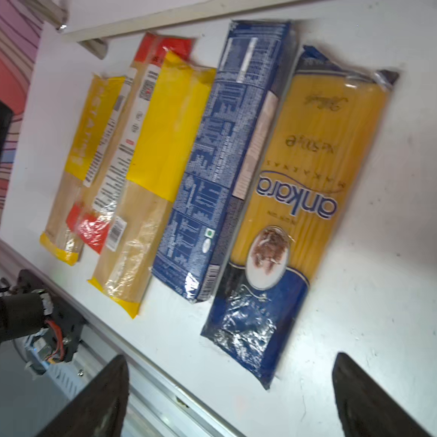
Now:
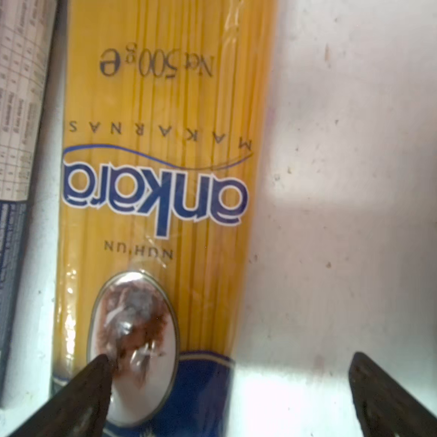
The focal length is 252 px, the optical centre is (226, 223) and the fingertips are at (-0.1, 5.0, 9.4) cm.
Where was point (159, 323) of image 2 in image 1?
[282, 250]
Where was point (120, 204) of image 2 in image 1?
[279, 198]
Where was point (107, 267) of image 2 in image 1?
[266, 221]
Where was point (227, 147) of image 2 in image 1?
[332, 184]
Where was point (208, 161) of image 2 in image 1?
[321, 188]
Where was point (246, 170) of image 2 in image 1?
[339, 196]
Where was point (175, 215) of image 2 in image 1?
[301, 207]
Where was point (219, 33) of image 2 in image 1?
[341, 136]
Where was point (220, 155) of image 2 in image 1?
[327, 187]
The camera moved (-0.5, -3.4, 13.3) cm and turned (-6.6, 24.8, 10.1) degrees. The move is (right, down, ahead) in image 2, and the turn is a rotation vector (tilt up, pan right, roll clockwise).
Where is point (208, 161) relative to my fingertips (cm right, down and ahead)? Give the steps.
In image 1: (321, 188)
Lens distortion: small
With the camera's turn undone = (321, 188) rotated by (6.6, -24.8, -10.1) degrees = (199, 154)
Disparity in x = 199 - 208 = -9 px, too small to triangulate
Depth by eye ≈ 9.5 cm
Right of the camera = (x - centre x) · depth / focal length = (208 - 226) · 9.5 / 252 = -0.7 cm
Down from the camera = (y - centre y) · depth / focal length = (161 - 223) · 9.5 / 252 = -2.3 cm
From the fingertips = (right, down, depth) - fingertips = (-0.7, -2.3, 9.5) - (-0.1, 5.0, 9.4) = (-0.6, -7.3, 0.1) cm
Is that point where the fingertips would close? no
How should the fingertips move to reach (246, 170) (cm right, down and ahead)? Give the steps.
In image 1: (339, 196)
Lens distortion: small, but non-square pixels can throw off triangulation
Depth by eye ≈ 9.8 cm
Right of the camera ≈ 0.8 cm
Down from the camera ≈ -1.9 cm
From the fingertips = (right, down, depth) - fingertips = (0.8, -1.9, 9.8) - (-0.1, 5.0, 9.4) = (0.9, -6.9, 0.4) cm
Is that point where the fingertips would close? no
